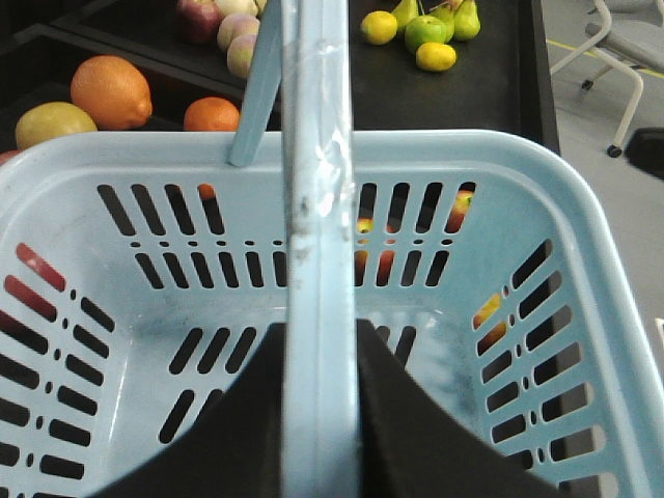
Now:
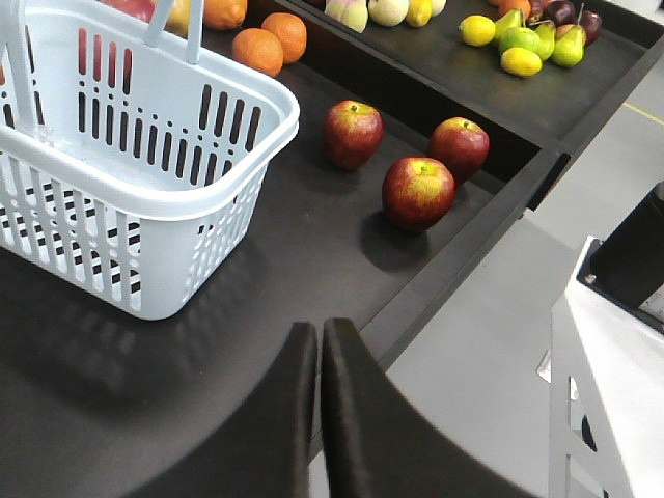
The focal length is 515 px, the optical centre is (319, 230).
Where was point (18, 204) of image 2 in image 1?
out of view
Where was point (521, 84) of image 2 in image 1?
[443, 82]
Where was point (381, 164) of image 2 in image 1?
hidden
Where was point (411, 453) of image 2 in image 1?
on the gripper
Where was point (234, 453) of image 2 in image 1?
on the gripper
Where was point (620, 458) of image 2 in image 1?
out of view
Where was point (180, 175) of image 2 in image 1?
hidden
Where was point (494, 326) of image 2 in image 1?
hidden
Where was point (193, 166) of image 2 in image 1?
hidden
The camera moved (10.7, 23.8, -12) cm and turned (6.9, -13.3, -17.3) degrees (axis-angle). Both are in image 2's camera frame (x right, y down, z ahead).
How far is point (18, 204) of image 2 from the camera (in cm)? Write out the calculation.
In image 1: out of view, so can't triangulate
Depth by eye ~ 36.9 cm
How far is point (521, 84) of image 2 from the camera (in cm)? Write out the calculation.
In image 1: (443, 82)
Lens distortion: small
Corrected for the turn = (443, 82) rotated by (-6.9, 13.3, 17.3) degrees = (607, 201)
Shift in y = 201 - 84 = 117 px
Pixels from centre = 201 - 230 = -29 px
Depth = (focal length * move down - pixels from centre * move ahead) / shift = (515 * 23.8 - (-29) * (-12)) / 117 = (12257 - 348) / 117 = 11909 / 117 = 101.8 cm
